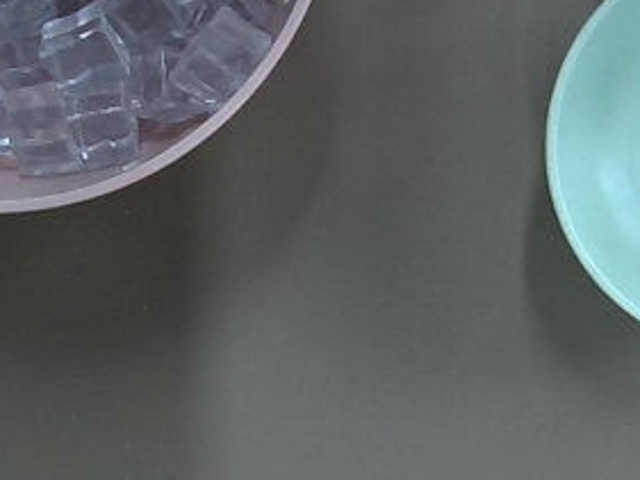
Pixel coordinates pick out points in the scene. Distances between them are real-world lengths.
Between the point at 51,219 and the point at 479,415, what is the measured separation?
0.581ft

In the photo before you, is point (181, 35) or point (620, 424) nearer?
point (181, 35)

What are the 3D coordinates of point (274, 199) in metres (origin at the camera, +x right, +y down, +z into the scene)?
(-0.017, -0.015, 0.397)

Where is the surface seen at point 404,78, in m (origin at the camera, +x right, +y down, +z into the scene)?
(0.031, -0.061, 0.398)

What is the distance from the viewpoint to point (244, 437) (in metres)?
0.39

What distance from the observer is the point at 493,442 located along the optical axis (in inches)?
15.48

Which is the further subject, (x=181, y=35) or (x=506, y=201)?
(x=506, y=201)

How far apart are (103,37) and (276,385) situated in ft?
0.47

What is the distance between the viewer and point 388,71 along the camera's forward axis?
0.40 metres

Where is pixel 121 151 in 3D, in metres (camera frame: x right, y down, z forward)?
(-0.066, -0.030, 0.348)

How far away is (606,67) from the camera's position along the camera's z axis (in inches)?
14.45

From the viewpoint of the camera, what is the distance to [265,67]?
0.30 meters

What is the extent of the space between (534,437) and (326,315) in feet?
0.29

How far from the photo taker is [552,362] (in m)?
0.39

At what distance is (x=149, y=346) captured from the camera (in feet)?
1.29

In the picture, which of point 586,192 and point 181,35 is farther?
point 586,192

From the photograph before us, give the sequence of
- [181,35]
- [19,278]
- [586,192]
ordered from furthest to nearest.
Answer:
1. [19,278]
2. [586,192]
3. [181,35]

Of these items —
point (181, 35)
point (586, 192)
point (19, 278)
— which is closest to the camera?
point (181, 35)

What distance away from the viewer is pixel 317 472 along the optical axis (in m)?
0.39

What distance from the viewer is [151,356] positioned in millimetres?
394

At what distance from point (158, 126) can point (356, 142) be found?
0.276 ft

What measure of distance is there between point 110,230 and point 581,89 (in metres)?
0.18

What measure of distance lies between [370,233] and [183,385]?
9.1cm
